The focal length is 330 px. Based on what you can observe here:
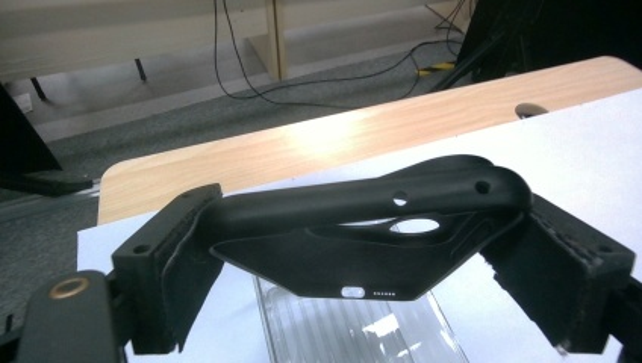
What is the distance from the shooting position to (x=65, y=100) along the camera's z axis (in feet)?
4.943

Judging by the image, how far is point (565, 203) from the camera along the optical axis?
1.091ft

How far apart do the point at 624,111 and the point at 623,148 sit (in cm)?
8.0

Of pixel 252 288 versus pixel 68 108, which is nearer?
pixel 252 288

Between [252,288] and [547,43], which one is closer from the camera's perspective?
[252,288]

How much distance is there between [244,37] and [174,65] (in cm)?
54.4

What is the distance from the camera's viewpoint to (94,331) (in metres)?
0.050

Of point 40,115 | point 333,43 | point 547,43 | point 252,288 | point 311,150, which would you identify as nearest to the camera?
point 252,288

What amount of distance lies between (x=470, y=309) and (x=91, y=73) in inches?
77.83

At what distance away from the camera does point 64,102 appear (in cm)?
150.2

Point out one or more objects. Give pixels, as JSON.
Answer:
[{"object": "black phone case", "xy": [364, 227]}]

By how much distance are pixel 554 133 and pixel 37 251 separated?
4.617ft

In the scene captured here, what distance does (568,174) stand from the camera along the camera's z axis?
1.168ft

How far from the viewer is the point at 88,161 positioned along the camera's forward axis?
1.291 metres

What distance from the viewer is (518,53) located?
4.544 ft

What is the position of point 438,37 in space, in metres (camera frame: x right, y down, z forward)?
(0.697, -0.864, 1.954)

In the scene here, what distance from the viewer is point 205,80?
1.616m

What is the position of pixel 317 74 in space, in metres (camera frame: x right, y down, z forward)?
(-0.023, -0.546, 1.682)
